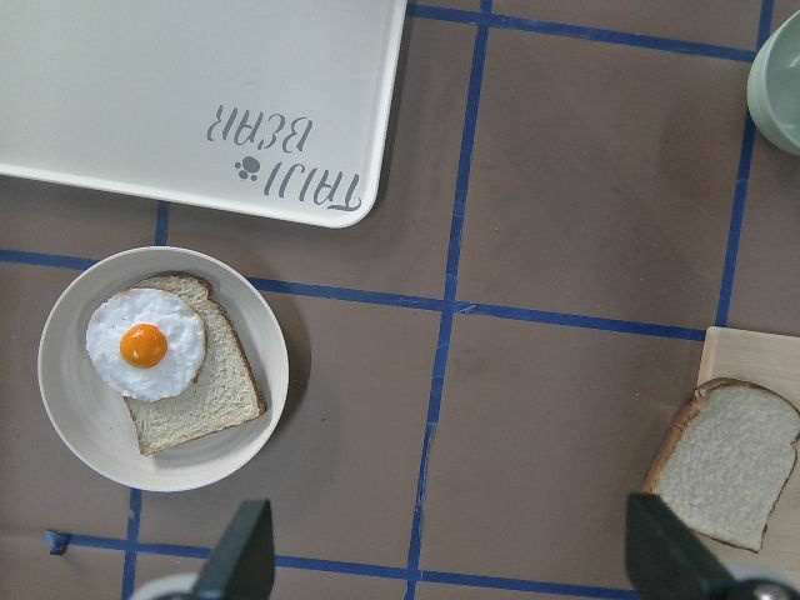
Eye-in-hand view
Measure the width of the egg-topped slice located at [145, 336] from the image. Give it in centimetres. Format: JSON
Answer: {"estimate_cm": 9.3}
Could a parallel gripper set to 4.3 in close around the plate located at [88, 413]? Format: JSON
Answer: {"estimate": false}
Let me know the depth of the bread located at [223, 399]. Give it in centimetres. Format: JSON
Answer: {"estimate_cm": 47.5}
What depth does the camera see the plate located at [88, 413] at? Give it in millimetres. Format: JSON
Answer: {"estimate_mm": 481}
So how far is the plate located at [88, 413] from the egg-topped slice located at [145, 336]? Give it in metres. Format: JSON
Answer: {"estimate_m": 0.092}
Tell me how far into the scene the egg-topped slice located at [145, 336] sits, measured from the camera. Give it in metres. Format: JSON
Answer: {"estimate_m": 0.456}
